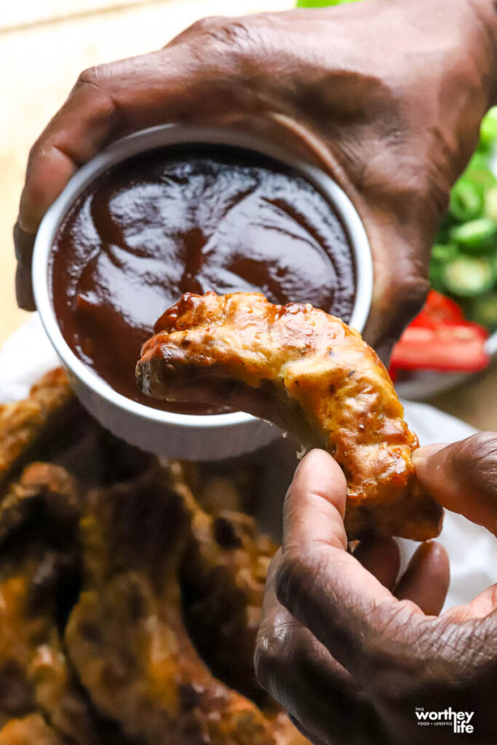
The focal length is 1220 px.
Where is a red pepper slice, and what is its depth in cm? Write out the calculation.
Position in the image: (441, 340)
Edges: (396, 344), (487, 337)
Apparent size = √((487 − 396)² + (344 − 337)²) = 91 px
Physical size ≈ 3.6 cm
Depth = focal length × physical size ÷ apparent size = 1220 × 3.6 ÷ 91 = 48.3 cm
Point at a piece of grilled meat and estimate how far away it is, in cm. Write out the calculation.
Position in the image: (297, 396)
Edges: (175, 306), (440, 509)
Apparent size = √((440 − 175)² + (509 − 306)²) = 334 px
Physical size ≈ 8.1 cm
Depth = focal length × physical size ÷ apparent size = 1220 × 8.1 ÷ 334 = 29.6 cm
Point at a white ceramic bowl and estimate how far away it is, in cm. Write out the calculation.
Position in the image: (131, 411)
Edges: (140, 447), (229, 131)
Apparent size = √((229 − 140)² + (447 − 131)²) = 328 px
Physical size ≈ 9.6 cm
Depth = focal length × physical size ÷ apparent size = 1220 × 9.6 ÷ 328 = 35.7 cm
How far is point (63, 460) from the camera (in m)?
0.42
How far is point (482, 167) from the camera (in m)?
0.54
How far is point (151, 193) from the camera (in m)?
0.37
